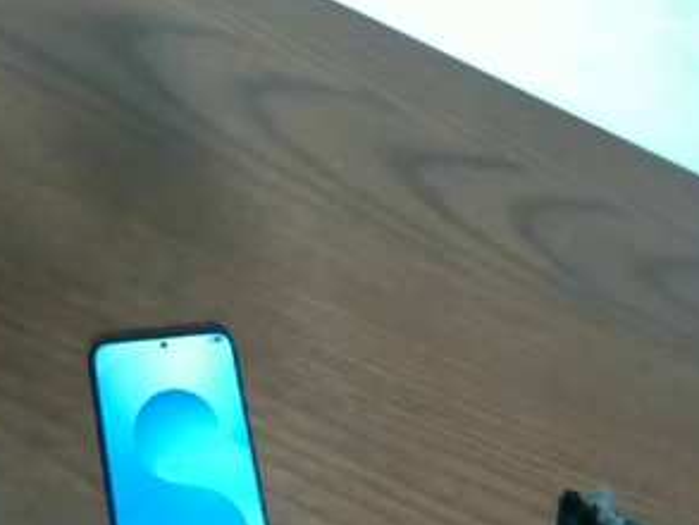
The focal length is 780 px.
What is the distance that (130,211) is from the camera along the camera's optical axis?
0.40 meters

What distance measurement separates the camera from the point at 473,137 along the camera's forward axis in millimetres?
550

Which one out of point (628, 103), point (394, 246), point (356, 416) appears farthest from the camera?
point (628, 103)

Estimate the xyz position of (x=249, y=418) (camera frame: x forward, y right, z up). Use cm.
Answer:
(39.6, -5.2, -8.0)

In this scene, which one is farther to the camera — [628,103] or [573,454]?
[628,103]

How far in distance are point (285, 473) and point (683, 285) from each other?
34.5 cm

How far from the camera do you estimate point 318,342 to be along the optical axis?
0.43m

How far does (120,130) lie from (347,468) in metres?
0.22

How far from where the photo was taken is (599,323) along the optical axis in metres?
0.54

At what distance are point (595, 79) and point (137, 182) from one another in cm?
33.7

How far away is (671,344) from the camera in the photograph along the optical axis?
22.36 inches

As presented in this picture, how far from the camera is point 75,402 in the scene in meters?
0.35

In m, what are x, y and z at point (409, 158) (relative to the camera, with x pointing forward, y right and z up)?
(0.514, 0.035, 0.066)

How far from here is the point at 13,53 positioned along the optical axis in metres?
0.40

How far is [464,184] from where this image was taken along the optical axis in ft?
1.73

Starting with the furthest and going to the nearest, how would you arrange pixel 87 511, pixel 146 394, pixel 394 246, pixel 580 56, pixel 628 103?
pixel 628 103 → pixel 580 56 → pixel 394 246 → pixel 146 394 → pixel 87 511

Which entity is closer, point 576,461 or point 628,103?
point 576,461

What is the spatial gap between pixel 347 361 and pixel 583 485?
165 millimetres

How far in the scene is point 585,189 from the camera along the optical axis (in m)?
0.58

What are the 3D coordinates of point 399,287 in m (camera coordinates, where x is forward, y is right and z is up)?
(0.473, 0.027, -0.015)

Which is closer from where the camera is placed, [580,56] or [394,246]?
[394,246]

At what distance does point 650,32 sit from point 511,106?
0.310 ft

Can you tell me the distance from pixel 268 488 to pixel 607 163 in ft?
1.19
